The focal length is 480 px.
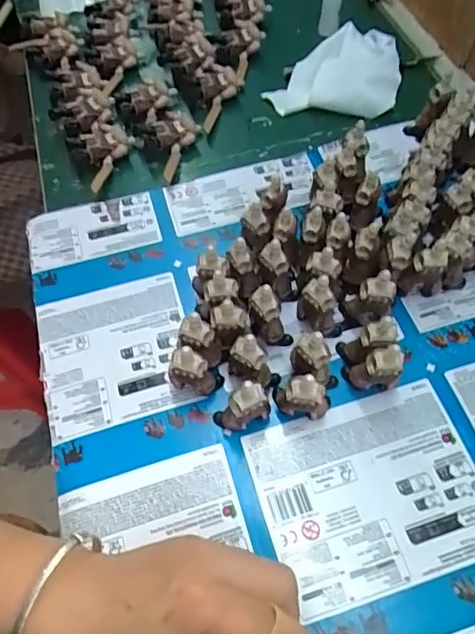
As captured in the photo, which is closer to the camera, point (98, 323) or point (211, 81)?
point (98, 323)

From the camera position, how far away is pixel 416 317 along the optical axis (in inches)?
13.95

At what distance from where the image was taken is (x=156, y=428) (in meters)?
0.317

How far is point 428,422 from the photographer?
1.031ft

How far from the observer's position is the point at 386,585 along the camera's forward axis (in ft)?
0.885

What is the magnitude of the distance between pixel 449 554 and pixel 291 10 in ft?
1.808

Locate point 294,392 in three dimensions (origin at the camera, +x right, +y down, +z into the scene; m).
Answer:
(0.034, 0.044, 0.281)

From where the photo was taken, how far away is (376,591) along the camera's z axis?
0.269 m

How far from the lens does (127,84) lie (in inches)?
18.91

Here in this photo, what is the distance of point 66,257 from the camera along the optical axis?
38.7cm

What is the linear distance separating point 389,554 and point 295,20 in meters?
0.530

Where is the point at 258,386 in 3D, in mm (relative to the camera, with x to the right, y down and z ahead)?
(12, 41, 281)

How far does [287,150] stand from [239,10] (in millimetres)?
195

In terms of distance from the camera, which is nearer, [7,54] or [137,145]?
[137,145]

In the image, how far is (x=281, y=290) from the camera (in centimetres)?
34.5

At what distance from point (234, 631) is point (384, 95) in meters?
0.455

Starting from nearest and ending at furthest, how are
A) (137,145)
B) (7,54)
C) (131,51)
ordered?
1. (137,145)
2. (131,51)
3. (7,54)

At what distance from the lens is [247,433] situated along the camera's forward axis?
315mm

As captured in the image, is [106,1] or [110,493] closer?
[110,493]

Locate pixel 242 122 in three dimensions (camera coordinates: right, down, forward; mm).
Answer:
(5, -189, 461)

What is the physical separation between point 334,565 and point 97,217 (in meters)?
0.315

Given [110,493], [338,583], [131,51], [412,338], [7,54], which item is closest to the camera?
[338,583]

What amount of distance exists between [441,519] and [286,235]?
207mm
